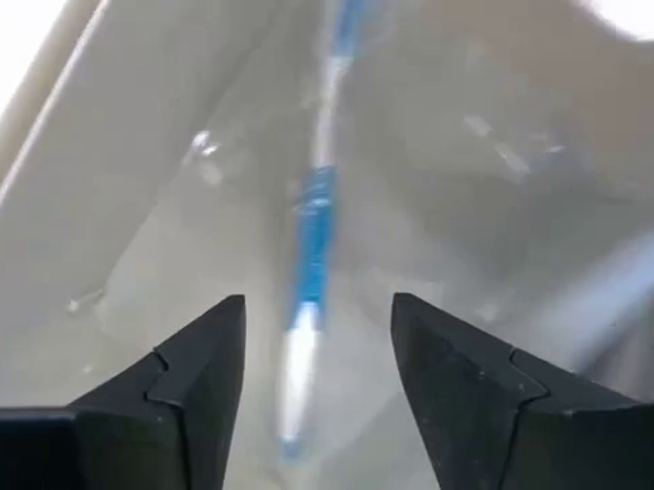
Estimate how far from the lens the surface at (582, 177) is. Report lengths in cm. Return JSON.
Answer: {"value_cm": 16.3}
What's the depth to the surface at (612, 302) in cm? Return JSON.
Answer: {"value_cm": 17.1}
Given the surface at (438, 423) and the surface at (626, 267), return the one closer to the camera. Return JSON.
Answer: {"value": "surface at (438, 423)"}
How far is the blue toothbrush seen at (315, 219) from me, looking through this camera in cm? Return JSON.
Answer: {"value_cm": 16.9}
